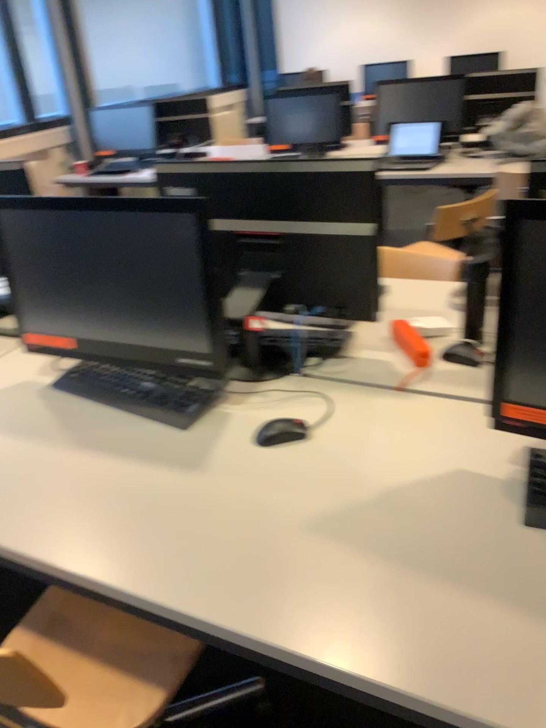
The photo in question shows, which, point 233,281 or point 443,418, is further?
point 233,281

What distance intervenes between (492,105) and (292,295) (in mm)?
3193

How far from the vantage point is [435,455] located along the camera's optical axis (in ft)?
3.75

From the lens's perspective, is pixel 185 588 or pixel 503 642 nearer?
pixel 503 642

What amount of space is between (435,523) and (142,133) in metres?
4.68

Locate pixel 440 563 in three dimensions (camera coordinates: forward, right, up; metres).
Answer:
(0.90, 0.25, -0.31)

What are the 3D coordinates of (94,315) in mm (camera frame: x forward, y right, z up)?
(1411, -412, 94)

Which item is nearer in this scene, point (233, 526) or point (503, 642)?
point (503, 642)

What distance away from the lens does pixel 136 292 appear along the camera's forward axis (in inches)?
53.5

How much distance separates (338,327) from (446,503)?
0.71m

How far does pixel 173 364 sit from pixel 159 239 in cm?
34

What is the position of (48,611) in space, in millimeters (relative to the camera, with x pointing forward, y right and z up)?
(1283, -471, -538)

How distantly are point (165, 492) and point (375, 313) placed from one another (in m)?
0.86

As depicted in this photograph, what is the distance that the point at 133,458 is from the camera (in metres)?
1.23

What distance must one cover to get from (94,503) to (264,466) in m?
0.32

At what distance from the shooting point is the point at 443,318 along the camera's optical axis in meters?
1.65

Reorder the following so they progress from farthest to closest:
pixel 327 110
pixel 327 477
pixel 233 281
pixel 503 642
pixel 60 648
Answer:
1. pixel 327 110
2. pixel 233 281
3. pixel 60 648
4. pixel 327 477
5. pixel 503 642

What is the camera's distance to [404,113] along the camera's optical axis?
3.93 m

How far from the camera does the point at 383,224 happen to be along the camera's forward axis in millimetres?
1371

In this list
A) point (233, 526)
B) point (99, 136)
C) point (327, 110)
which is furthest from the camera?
point (99, 136)

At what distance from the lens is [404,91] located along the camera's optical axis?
3.94 meters

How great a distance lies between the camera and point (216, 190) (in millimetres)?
1473

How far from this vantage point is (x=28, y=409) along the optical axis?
1447 millimetres
